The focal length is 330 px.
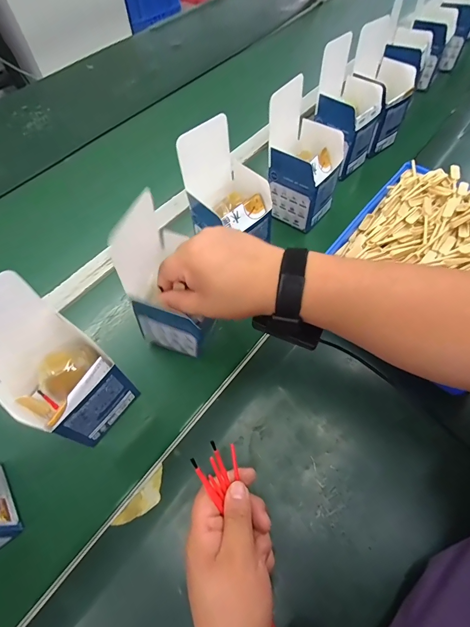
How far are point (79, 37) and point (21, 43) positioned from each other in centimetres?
31.0

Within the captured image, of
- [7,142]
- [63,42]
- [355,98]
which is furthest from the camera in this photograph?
[63,42]

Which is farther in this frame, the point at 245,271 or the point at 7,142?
the point at 7,142

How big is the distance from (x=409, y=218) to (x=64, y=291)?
527 mm

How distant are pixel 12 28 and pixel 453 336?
2.205 m

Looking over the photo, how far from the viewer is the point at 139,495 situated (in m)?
0.343

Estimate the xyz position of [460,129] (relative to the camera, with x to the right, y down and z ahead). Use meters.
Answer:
(0.460, -0.375, 0.664)

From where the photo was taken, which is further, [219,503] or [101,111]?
[101,111]

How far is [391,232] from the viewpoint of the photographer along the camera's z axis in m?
0.481

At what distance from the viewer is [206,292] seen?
29.1cm

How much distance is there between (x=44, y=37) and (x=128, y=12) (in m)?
0.526

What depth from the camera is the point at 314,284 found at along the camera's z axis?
272mm

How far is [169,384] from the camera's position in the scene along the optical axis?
50.8 cm

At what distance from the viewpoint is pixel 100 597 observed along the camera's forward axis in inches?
12.91

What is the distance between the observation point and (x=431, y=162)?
64.1 centimetres

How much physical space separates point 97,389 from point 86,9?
7.372 ft

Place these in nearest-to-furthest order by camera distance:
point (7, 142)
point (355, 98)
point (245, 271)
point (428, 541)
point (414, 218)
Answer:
point (245, 271) < point (428, 541) < point (414, 218) < point (355, 98) < point (7, 142)

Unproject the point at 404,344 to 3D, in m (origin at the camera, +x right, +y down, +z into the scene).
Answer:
(0.148, 0.027, 0.283)

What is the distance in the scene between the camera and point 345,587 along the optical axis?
30.6 cm

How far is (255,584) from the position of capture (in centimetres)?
24.5

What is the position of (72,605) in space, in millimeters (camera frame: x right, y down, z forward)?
(-156, 280, 312)

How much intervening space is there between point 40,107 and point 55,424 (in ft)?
2.568
